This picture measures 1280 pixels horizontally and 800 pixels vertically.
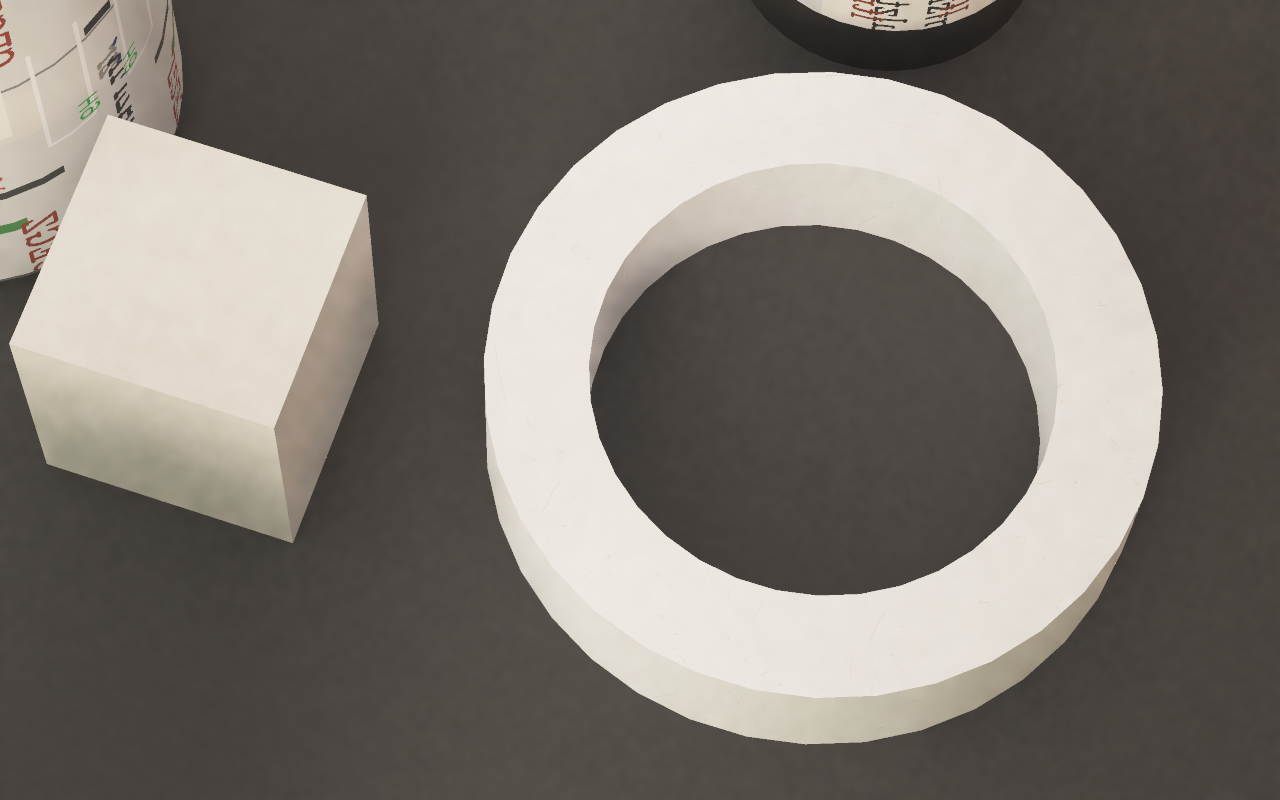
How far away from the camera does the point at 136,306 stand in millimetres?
601

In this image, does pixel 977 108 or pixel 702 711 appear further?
pixel 977 108

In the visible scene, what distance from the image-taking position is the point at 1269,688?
25.01 inches

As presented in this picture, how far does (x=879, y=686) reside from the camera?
0.608 metres

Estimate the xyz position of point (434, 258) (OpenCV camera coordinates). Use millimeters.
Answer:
(-35, -24, 661)

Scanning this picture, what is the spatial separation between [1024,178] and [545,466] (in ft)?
0.310

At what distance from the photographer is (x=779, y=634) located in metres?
0.611

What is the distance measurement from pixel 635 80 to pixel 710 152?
0.037 meters

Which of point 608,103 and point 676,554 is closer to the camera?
point 676,554

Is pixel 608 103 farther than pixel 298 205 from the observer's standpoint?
Yes

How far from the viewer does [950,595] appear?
2.016 feet

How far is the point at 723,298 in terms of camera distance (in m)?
0.660

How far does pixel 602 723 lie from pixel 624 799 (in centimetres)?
1.3

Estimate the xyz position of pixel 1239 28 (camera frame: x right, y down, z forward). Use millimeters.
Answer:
(105, -65, 682)

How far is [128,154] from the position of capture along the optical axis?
24.07 inches

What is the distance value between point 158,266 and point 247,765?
83 millimetres

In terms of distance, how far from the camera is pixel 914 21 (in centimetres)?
66.0

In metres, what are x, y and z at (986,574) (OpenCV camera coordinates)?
(0.055, 0.028, 0.616)

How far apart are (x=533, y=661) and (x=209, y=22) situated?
13.0 centimetres

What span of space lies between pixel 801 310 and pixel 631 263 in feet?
0.114

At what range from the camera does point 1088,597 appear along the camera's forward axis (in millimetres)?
626
